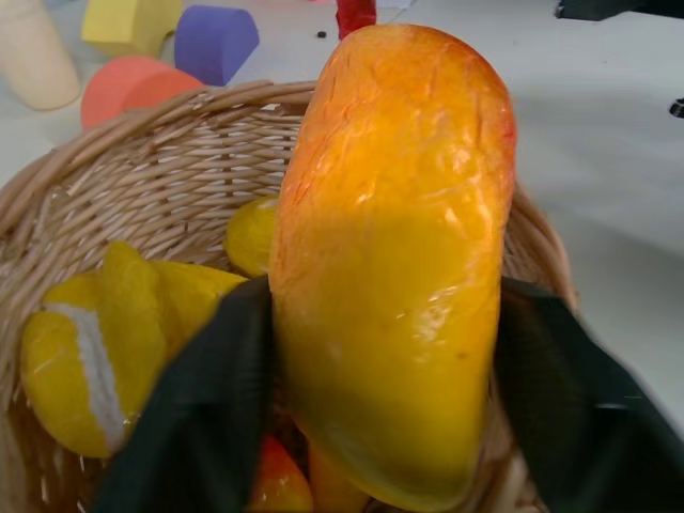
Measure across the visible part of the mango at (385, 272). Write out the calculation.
True size ≈ 9.0 cm
Edges: (359, 487), (416, 26)
Apparent size = √((416 − 359)² + (487 − 26)²) = 465 px
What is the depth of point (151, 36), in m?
0.429
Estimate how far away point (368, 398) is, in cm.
6.8
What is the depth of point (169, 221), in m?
0.219
